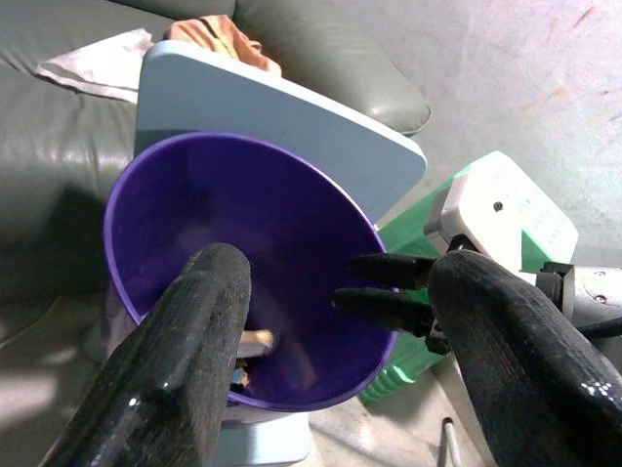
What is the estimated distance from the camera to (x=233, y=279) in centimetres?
8.3

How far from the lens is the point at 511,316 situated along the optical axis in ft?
0.225

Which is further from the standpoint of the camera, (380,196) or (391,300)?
(380,196)

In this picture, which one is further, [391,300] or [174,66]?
[174,66]

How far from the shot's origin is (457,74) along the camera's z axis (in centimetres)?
108.9

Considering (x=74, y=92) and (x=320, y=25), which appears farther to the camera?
(x=320, y=25)

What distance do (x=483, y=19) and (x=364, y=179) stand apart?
2.593 feet

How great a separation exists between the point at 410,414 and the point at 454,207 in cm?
104.2

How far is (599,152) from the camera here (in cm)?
88.2

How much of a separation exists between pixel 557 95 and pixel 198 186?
35.59 inches

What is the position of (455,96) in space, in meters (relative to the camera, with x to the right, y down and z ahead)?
(0.404, -0.383, 1.097)

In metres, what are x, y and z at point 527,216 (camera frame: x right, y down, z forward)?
(0.417, -0.033, 0.754)

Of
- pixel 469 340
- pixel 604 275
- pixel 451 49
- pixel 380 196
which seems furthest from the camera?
pixel 451 49

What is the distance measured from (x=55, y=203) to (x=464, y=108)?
3.269 ft

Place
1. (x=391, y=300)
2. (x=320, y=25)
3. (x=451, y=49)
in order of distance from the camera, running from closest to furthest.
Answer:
(x=391, y=300), (x=320, y=25), (x=451, y=49)

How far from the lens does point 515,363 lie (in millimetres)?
65

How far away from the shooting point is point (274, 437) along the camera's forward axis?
0.575 metres

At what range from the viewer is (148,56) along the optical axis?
14.68 inches

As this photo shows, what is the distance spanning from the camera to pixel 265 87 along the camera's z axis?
0.415m

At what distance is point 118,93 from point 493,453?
0.681 meters

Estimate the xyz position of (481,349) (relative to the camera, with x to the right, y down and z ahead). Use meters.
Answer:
(0.033, 0.023, 0.077)

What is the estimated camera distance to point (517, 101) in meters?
0.987

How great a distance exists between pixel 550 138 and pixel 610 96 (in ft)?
0.452
